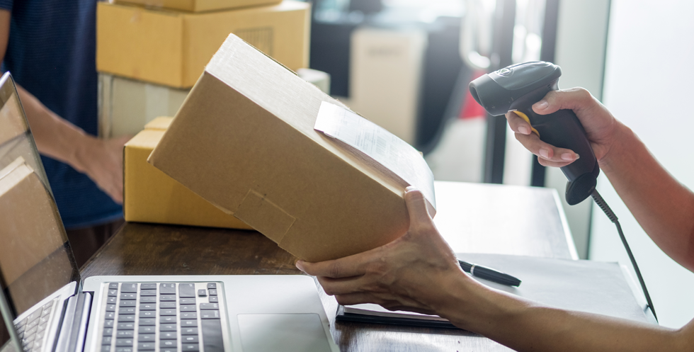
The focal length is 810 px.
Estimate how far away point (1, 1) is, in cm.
136.7
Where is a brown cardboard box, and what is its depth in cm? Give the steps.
Location: (278, 160)
Opposite edges: (189, 94), (389, 241)
Apparent size = √((389 − 189)² + (241 − 94)²) = 248 px
Real size ≈ 25.7 cm
Depth = focal length × real size ÷ apparent size = 810 × 25.7 ÷ 248 = 83.9 cm
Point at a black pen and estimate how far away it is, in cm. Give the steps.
Location: (489, 274)
Opposite edges: (458, 262), (520, 284)
Apparent size = √((520 − 458)² + (284 − 262)²) = 66 px
Real size ≈ 8.4 cm
Depth = focal length × real size ÷ apparent size = 810 × 8.4 ÷ 66 = 103.1 cm
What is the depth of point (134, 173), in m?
1.192
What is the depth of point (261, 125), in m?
0.824
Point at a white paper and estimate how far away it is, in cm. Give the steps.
Location: (377, 146)
Opposite edges: (321, 108), (433, 183)
Apparent size = √((433 − 321)² + (183 − 108)²) = 135 px
Real size ≈ 15.2 cm
Depth = focal length × real size ÷ apparent size = 810 × 15.2 ÷ 135 = 91.2 cm
